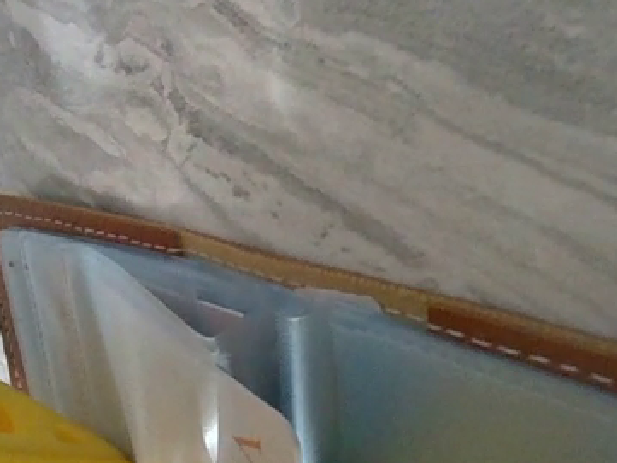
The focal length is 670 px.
1. From the camera, how far is the spot at pixel (188, 60)?
a: 205mm
b: 92mm
c: 307mm
d: 137mm
b
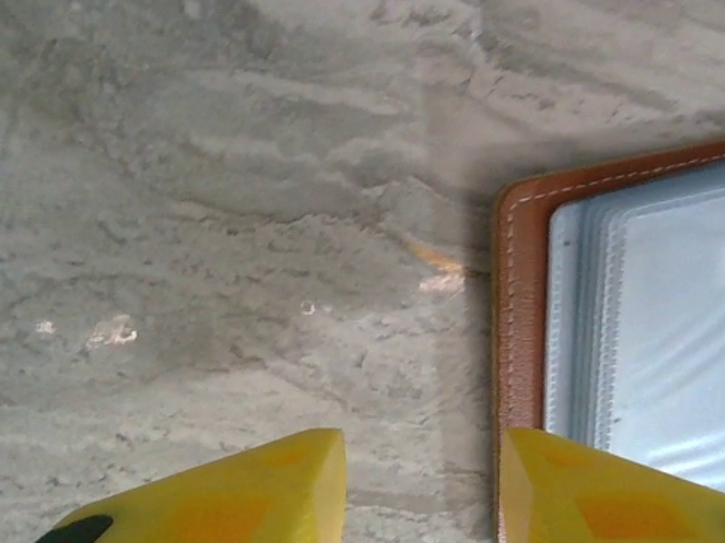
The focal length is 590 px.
2. From the camera, how far is the spot at pixel (282, 133)?
a: 266mm
b: 95mm
c: 159mm
d: 447mm
b
